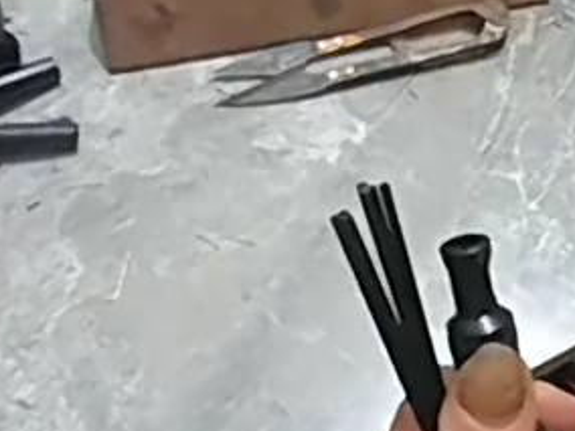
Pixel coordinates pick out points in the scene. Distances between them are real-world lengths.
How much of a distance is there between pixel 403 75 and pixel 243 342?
13.2 cm

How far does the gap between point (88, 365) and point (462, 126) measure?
168mm

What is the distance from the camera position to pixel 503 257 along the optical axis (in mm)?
406

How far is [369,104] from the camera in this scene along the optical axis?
44.6 centimetres

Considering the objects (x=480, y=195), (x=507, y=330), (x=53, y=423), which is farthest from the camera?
(x=480, y=195)

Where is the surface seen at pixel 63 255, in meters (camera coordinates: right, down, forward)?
(-0.081, 0.015, 0.420)

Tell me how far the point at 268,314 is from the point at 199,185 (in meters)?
0.063

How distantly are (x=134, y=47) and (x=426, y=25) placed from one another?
117 millimetres

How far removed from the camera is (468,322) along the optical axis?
28.8 centimetres

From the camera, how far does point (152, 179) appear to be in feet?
1.428

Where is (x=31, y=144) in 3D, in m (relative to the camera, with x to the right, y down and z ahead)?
(-0.097, -0.027, 0.443)

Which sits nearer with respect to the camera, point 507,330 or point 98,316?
point 507,330

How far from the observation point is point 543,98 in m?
0.443

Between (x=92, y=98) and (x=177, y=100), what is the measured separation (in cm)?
3.4

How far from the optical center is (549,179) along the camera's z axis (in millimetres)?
424

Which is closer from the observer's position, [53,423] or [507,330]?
[507,330]

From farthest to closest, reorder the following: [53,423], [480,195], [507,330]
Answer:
[480,195], [53,423], [507,330]

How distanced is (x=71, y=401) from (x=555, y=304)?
171 millimetres

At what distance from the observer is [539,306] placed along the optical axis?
1.296ft

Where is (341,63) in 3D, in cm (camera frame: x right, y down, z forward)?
(2.2, -6.1, 45.6)

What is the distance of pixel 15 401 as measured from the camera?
0.389 m

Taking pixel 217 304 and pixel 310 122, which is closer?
pixel 217 304

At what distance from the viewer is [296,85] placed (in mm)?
455
